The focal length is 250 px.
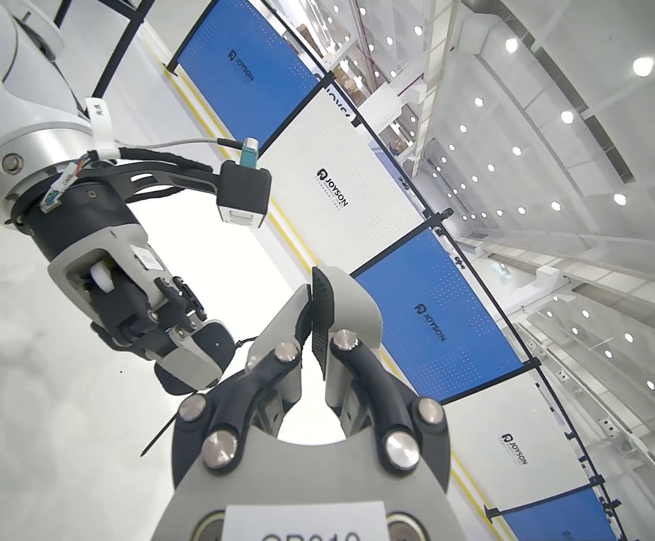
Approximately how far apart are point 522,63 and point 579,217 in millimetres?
2598

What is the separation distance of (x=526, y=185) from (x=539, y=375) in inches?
163.50

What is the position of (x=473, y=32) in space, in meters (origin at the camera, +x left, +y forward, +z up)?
(-2.478, 3.750, 3.712)

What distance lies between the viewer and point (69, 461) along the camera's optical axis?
0.642 ft

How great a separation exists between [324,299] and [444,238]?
5.706ft

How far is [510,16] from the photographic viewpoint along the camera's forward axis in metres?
3.21

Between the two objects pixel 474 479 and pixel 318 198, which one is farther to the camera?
pixel 474 479

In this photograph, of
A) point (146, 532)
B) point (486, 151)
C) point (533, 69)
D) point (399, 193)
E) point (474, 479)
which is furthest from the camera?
point (486, 151)

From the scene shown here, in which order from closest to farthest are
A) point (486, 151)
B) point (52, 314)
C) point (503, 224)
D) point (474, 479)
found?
point (52, 314) < point (474, 479) < point (486, 151) < point (503, 224)

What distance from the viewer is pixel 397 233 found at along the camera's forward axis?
1659 millimetres

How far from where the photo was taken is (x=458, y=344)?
183.1 cm

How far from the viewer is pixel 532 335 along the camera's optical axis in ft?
15.48

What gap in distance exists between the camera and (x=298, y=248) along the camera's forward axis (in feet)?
6.16

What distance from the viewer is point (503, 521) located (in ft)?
7.31

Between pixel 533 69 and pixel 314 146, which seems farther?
pixel 533 69

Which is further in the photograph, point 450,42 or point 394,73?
point 394,73

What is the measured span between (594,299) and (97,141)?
5.74 m

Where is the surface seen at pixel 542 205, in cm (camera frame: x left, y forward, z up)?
(-414.9, 449.2, 107.5)

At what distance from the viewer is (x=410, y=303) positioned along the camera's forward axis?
1786 millimetres

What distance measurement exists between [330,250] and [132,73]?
164.6 cm

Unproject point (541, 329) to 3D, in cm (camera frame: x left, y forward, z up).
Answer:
(-441.4, 479.8, -132.8)

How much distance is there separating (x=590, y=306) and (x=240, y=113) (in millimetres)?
5681

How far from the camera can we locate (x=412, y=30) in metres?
4.15
